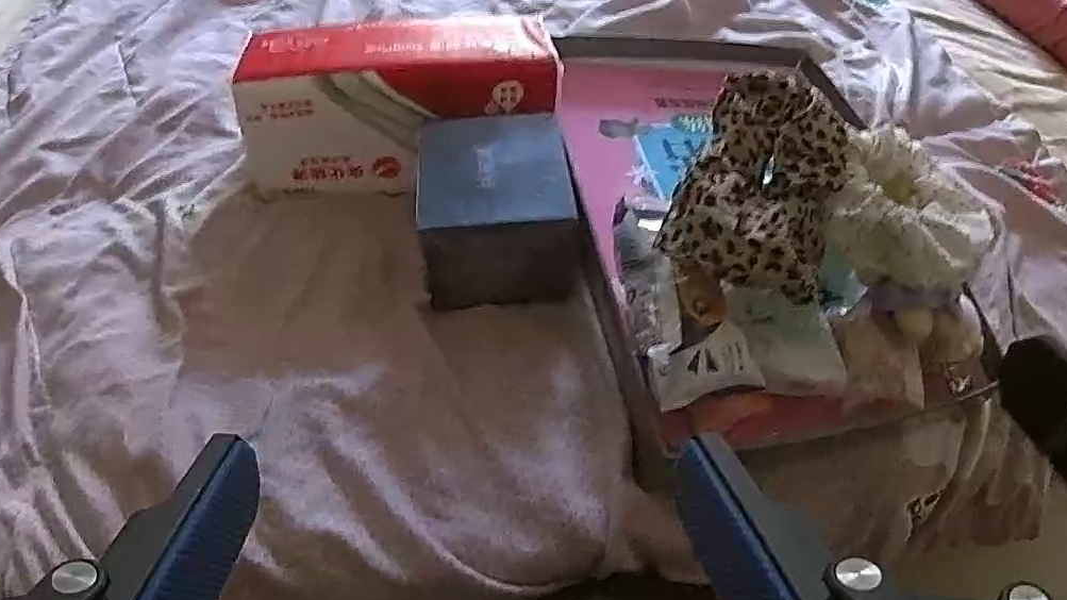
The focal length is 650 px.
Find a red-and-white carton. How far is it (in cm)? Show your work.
Position in the image: (332, 106)
Endpoints: (238, 115), (556, 98)
Size in pixels = √((556 − 238)² + (115 − 98)²) = 318 px
Physical size ≈ 17.3 cm
Distance = focal length × physical size / size in pixels = 650 × 17.3 / 318 = 35.4 cm
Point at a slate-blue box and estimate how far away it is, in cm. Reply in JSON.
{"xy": [498, 207], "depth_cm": 29.9}
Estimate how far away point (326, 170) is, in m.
0.364
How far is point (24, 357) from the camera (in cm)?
29.1
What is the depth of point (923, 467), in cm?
28.9
